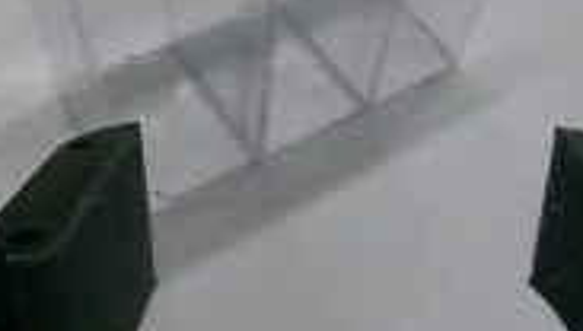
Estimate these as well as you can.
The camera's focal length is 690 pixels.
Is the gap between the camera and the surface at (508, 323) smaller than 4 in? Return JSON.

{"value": false}

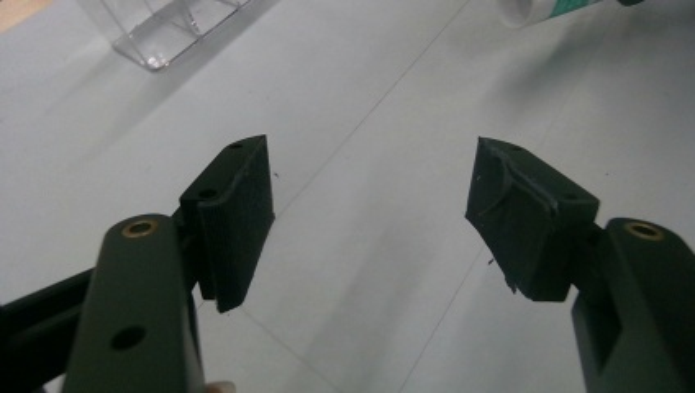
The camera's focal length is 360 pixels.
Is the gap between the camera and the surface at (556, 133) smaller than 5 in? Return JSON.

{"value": false}

